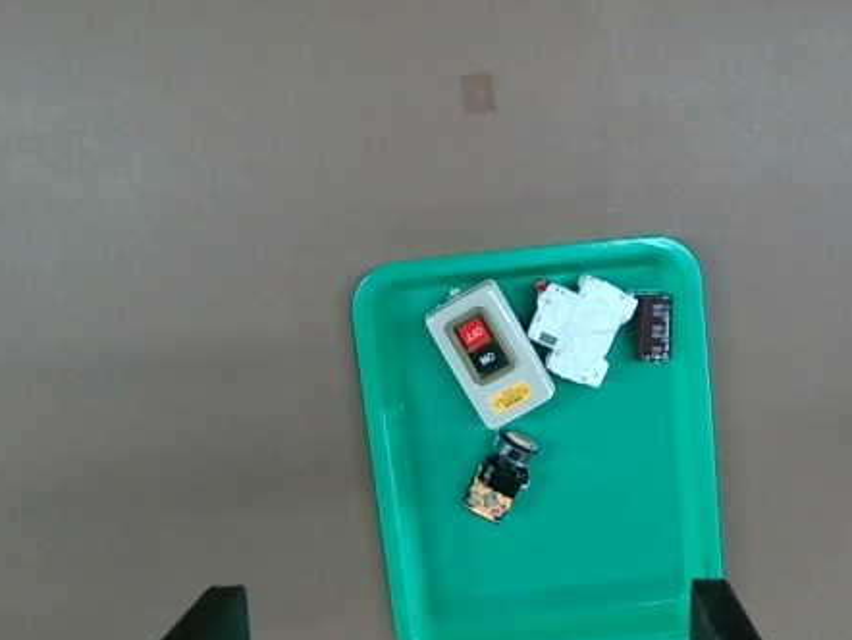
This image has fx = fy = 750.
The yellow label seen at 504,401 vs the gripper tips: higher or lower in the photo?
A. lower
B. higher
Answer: B. higher
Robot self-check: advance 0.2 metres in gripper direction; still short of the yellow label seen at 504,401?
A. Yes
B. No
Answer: A. Yes
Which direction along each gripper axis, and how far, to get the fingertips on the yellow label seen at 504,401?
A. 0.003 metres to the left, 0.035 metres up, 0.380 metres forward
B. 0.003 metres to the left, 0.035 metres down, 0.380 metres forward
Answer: B. 0.003 metres to the left, 0.035 metres down, 0.380 metres forward
